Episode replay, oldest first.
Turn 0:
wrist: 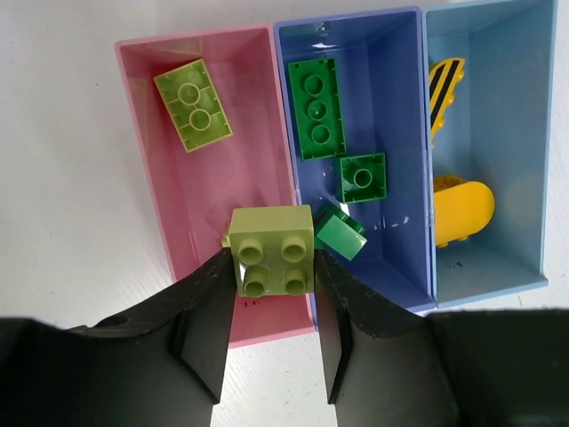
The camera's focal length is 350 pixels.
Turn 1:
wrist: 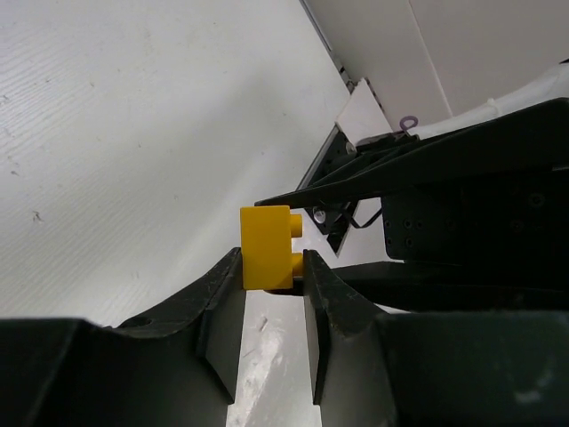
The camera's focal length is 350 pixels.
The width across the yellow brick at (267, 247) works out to 2.0 cm.
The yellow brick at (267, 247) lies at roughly 13.9 cm from the camera.
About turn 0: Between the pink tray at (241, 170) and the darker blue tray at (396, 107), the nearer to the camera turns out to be the darker blue tray.
